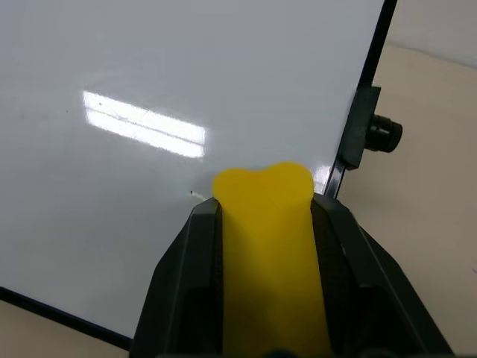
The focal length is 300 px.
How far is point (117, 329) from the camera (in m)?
0.097
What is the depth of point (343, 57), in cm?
12.3
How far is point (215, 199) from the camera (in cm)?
9.5
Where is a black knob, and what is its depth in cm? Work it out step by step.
Pixel: (384, 133)
Edges: (378, 150), (389, 119)
Size in the image = √((389 - 378)² + (150 - 119)²) = 33 px
True size ≈ 1.4 cm
Distance from the camera = focal length × true size / size in the image = 300 × 1.4 / 33 = 12.7 cm
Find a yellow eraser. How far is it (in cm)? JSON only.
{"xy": [267, 247], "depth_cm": 8.9}
